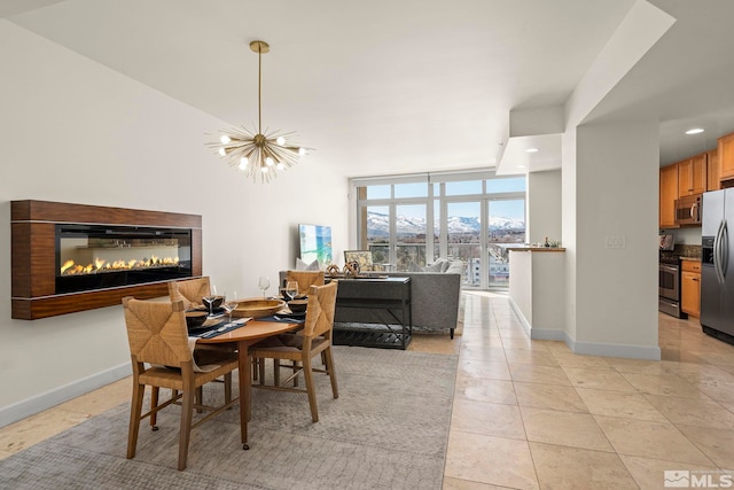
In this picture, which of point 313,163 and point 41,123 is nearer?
point 41,123

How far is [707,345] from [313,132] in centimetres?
549

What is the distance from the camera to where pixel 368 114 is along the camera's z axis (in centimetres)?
443

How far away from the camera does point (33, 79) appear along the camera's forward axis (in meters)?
2.59

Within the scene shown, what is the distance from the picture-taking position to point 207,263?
417 cm

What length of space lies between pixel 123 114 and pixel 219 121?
4.51ft

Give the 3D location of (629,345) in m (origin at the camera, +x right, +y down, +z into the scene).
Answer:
(2.63, 1.01, 3.51)

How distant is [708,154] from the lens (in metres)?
4.61

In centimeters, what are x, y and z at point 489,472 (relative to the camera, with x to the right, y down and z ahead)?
(64, 119, 183)

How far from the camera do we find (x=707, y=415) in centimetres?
237

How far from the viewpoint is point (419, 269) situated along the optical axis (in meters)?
4.88

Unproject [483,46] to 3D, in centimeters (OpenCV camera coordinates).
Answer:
(94, -160, 283)

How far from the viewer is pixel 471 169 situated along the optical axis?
8.10 metres

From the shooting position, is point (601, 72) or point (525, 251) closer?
point (601, 72)

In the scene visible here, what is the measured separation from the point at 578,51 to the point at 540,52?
297 mm

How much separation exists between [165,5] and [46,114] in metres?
1.31

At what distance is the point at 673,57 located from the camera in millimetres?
2301

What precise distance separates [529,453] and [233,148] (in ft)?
9.82

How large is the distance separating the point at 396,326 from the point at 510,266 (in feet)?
9.31

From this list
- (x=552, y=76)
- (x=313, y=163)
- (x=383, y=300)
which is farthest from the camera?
(x=313, y=163)

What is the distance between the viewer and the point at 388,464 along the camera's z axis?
6.24ft

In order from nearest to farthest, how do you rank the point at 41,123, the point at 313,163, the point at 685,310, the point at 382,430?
the point at 382,430
the point at 41,123
the point at 685,310
the point at 313,163
